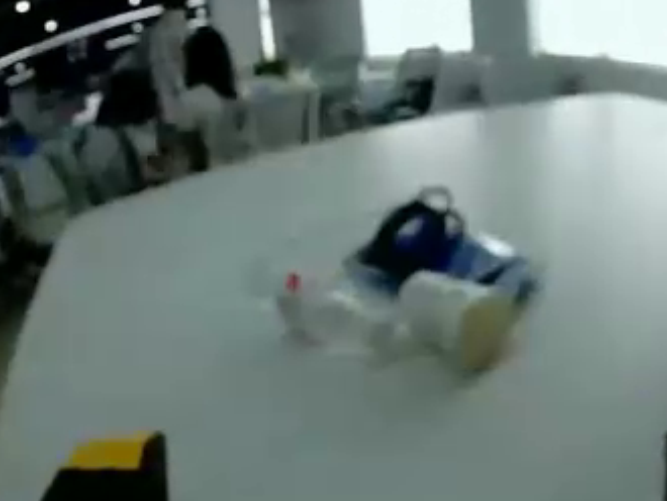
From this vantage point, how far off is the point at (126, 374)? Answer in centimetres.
around 39.9 centimetres
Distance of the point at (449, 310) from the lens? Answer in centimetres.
around 32.3 centimetres
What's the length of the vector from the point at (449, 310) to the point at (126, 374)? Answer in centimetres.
around 32.9 centimetres
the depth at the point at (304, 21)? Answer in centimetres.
around 545.6 centimetres
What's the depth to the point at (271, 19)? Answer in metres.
around 6.032 metres
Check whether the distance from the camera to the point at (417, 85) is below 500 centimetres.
yes
